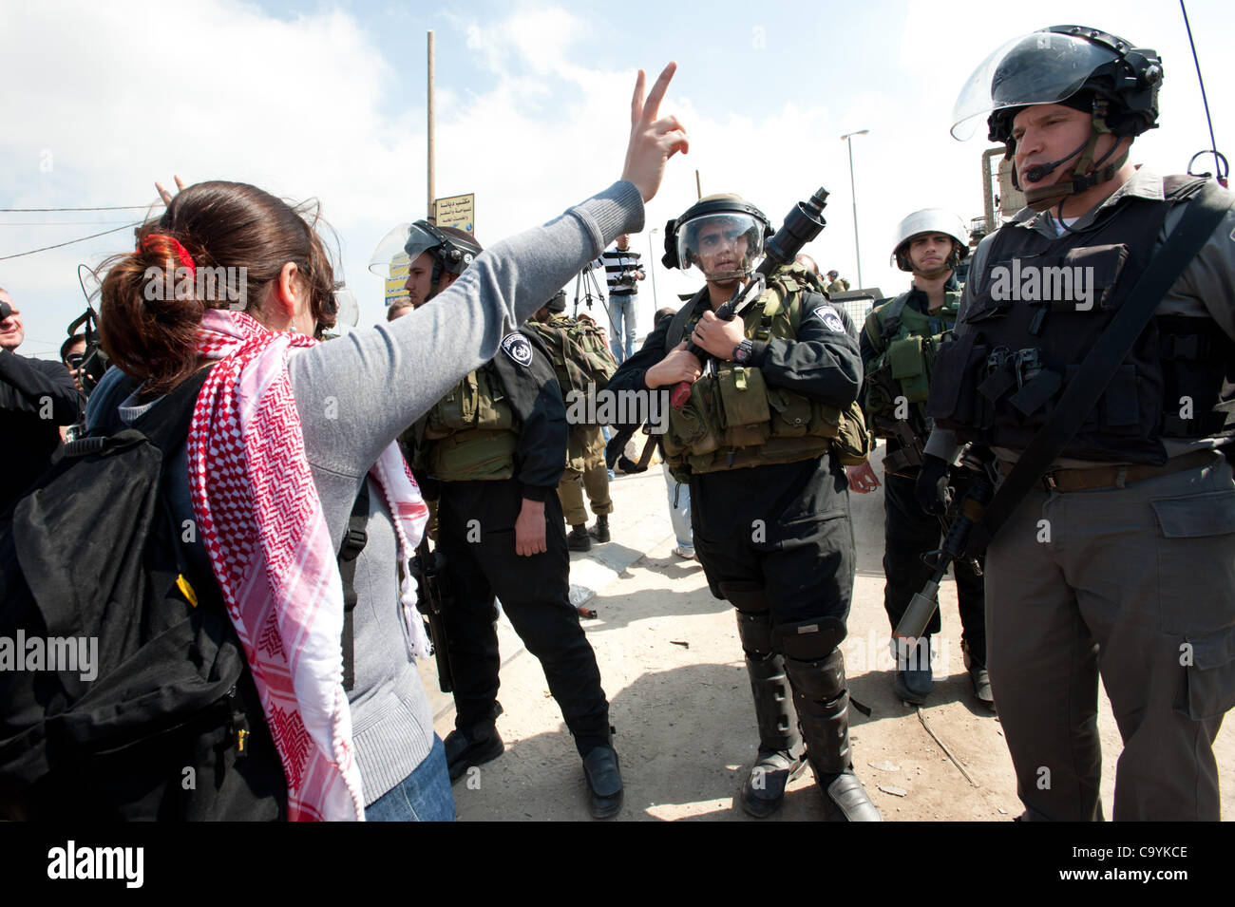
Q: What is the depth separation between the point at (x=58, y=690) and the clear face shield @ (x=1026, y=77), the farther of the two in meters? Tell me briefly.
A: About 0.66 metres.
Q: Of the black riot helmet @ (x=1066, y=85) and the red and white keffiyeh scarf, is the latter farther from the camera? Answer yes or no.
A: no
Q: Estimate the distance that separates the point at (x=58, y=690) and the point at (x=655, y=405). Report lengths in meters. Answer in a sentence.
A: I'd say 1.38 metres.
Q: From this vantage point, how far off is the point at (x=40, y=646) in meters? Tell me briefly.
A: 0.86 metres from the camera.
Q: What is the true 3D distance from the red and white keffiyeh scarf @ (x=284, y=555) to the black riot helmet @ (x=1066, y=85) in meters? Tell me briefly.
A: Approximately 1.57 metres.
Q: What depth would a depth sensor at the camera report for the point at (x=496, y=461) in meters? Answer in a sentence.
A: I'd say 2.11 metres.
